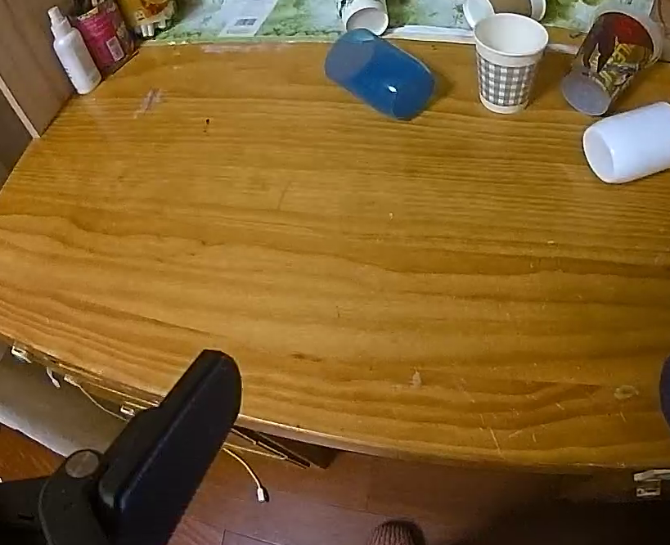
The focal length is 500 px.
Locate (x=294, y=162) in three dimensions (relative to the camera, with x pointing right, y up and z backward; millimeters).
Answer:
(-40, 103, -472)

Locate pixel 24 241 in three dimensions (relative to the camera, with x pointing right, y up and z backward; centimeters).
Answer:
(-35.8, 2.2, -49.3)

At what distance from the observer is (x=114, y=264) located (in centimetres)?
45.2

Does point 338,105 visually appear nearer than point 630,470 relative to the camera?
No

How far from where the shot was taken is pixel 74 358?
41.0 cm

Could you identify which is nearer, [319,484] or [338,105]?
[338,105]

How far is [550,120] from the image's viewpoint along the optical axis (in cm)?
44.5

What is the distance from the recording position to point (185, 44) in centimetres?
62.0

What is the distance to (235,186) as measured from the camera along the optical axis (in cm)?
47.1

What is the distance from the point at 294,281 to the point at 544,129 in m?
0.28

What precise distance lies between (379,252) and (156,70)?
0.42m

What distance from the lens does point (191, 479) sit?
94 mm

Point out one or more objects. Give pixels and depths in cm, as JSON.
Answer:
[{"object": "colourful printed cup", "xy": [609, 60], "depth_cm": 39.5}, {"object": "checked paper cup", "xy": [510, 62], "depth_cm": 39.6}, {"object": "blue cup", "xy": [380, 72], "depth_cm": 44.6}, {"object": "white cup", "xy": [638, 141], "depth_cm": 35.8}, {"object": "wooden desk", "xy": [411, 254], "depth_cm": 40.1}]

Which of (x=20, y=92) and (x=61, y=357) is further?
(x=20, y=92)

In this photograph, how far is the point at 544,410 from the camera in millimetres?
320

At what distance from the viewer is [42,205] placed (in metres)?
0.52

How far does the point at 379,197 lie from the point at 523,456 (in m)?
0.24

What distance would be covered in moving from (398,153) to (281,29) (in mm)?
278
